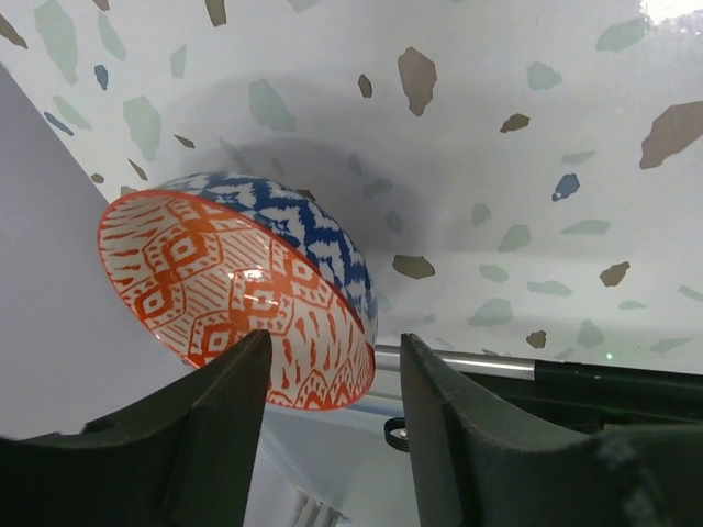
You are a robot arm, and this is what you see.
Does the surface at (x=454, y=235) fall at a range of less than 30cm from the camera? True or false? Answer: true
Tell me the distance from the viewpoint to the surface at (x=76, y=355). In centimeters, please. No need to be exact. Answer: It's roughly 26cm from the lens.
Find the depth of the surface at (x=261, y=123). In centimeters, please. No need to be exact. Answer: Maybe 17cm.
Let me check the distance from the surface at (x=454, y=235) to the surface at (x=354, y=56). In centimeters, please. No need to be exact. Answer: Just about 8cm.
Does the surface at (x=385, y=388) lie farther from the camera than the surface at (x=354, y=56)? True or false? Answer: true
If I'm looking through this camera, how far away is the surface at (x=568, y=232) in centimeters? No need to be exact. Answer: 15cm.
